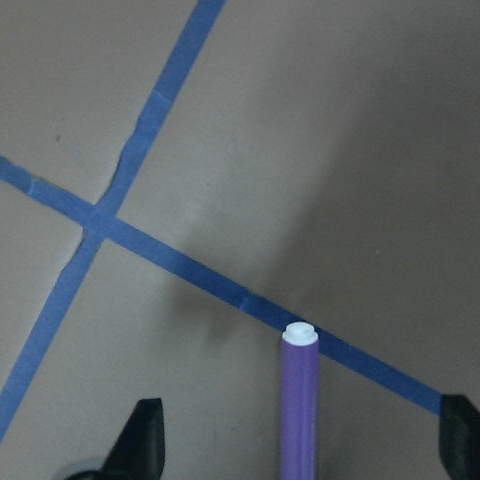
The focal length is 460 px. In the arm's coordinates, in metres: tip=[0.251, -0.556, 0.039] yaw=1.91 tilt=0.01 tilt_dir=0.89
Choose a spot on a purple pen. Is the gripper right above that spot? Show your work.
Purple pen: pixel (301, 344)
Spot straight below the gripper: (292, 366)
Gap right in the image ≈ 0.005 m
Gap up in the image ≈ 0.010 m
Image right, in the arm's axes = (cos(yaw), sin(yaw)) = (cos(1.91), sin(1.91)) = (-0.333, 0.943)
Image up, in the arm's axes = (-sin(yaw), cos(yaw)) = (-0.943, -0.333)
Move = gap right × image right + gap up × image up = 0.005 × (-0.333, 0.943) + 0.010 × (-0.943, -0.333) = (-0.011, 0.001) m
New position = tip + move = (0.251, -0.556) + (-0.011, 0.001) = (0.240, -0.555) m
Length of the move = √((-0.011)² + 0.001²) = 0.011 m
Lined up (within 0.02 m)? 0.011 < 0.02, so yes
